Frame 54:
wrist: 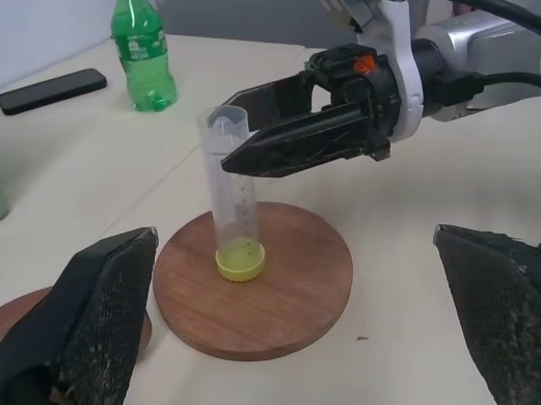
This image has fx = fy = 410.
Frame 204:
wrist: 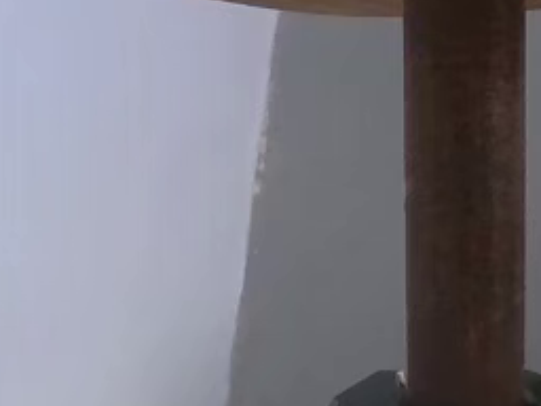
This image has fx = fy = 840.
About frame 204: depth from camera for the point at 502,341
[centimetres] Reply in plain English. The camera is 8.0 cm from the point at 502,341.
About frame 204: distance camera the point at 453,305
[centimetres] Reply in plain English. Estimated at 8.0 cm.
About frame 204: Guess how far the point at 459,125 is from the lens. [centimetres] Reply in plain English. I'd estimate 8.2 cm.
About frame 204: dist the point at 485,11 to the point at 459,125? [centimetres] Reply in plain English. Close to 1.2 cm.
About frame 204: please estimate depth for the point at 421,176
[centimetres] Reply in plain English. 8.4 cm or so.
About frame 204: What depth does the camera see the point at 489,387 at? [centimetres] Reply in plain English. It's about 8.0 cm away.
